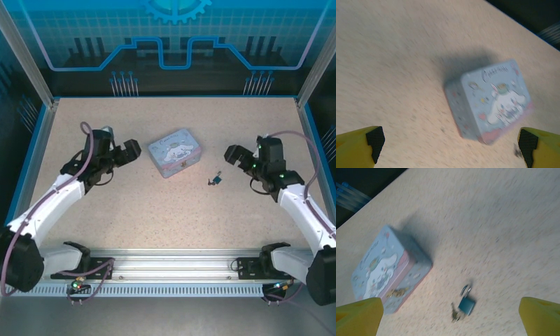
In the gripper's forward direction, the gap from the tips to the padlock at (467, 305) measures 10.3 cm.
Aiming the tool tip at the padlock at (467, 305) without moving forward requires 3.1 cm right and 11.3 cm down.
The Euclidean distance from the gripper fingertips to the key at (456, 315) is 17.8 cm.
